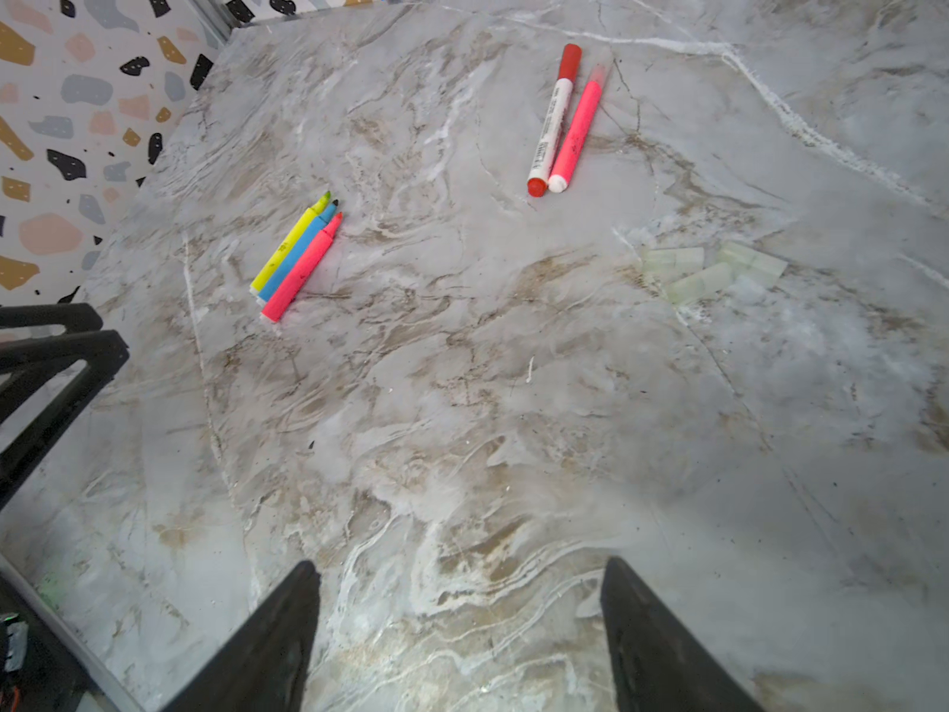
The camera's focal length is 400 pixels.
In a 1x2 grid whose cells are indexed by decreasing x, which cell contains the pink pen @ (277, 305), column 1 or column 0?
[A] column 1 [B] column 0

A

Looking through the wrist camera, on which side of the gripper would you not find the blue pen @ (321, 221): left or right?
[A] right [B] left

A

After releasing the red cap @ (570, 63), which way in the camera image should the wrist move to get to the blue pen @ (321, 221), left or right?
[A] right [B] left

B

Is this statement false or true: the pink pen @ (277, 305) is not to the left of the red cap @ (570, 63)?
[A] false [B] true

A

